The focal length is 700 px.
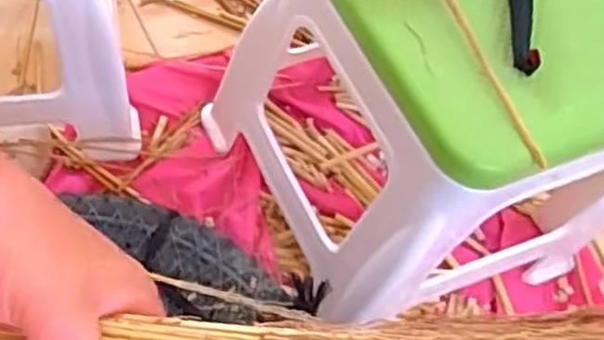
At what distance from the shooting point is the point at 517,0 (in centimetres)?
53.3

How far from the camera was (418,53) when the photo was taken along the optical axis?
503 millimetres

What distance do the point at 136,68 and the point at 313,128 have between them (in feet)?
0.728

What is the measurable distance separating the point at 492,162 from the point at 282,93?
388 mm

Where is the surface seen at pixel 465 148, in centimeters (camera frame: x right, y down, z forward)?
(10.2, -1.6, 48.6)

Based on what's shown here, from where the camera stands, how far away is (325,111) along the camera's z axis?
85.7cm

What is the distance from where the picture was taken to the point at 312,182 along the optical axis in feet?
2.639

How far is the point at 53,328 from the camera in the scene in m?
0.202

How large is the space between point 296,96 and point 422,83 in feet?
1.167

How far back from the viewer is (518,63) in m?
0.510

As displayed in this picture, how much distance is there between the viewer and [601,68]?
535 millimetres

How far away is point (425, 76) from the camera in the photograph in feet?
1.630

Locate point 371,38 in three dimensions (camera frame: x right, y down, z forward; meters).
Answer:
(0.047, -0.095, 0.511)

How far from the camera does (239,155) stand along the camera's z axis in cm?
79.1

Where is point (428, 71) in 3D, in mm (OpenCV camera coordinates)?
(83, -69, 498)

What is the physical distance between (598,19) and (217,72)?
41.4cm

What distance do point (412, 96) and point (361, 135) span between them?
377 millimetres

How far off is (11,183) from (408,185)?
360mm
